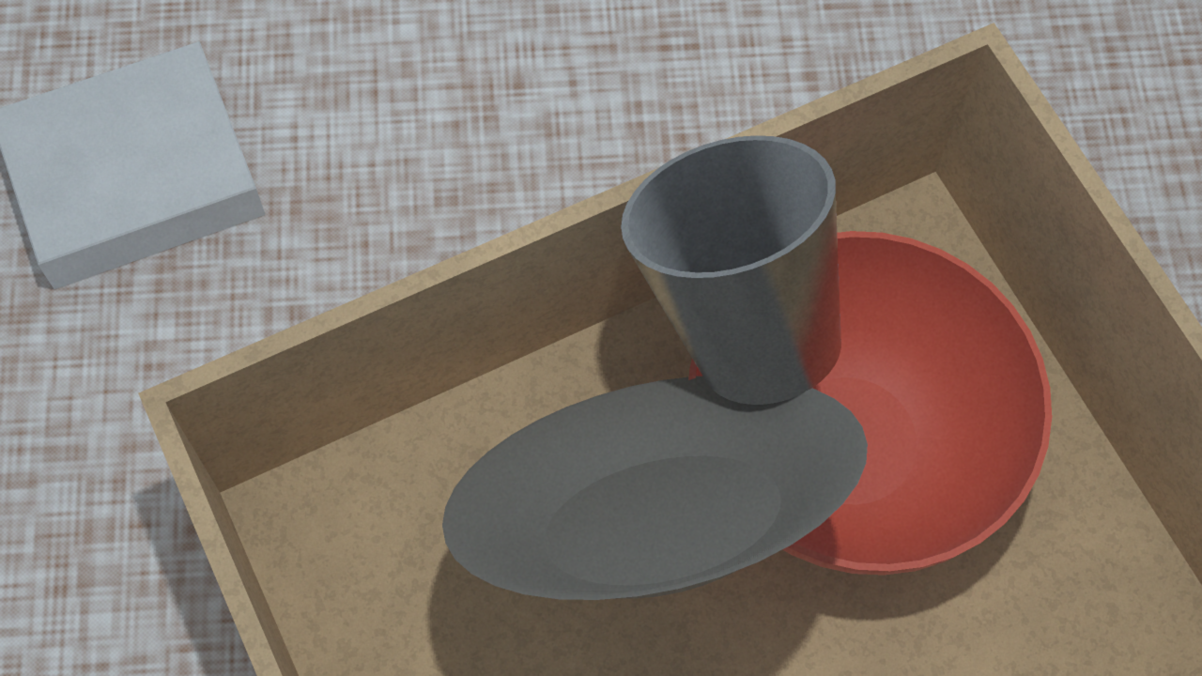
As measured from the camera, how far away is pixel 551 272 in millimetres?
754

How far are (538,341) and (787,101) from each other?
18.8 centimetres

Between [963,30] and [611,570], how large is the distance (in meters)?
0.395

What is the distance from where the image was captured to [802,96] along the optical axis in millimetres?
887

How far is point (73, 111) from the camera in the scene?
33.17 inches

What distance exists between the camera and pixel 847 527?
78.7 centimetres

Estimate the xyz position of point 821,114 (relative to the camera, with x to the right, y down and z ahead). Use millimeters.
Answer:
(95, -96, 744)

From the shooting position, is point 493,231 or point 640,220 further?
point 493,231

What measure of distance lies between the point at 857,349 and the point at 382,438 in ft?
0.748

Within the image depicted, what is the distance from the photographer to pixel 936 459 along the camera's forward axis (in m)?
0.801

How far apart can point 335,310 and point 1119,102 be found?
16.99 inches

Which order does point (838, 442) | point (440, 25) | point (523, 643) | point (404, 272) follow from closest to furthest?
point (838, 442) < point (523, 643) < point (404, 272) < point (440, 25)

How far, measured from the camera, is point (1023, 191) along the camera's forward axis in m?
0.787

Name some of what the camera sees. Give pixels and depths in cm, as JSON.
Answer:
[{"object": "cup", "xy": [735, 223], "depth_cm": 73.9}]

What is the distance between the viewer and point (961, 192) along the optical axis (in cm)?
84.9

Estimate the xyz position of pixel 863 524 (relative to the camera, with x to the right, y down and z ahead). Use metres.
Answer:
(0.120, 0.085, 0.788)

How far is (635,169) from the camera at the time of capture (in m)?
0.868

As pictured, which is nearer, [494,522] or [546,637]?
[494,522]
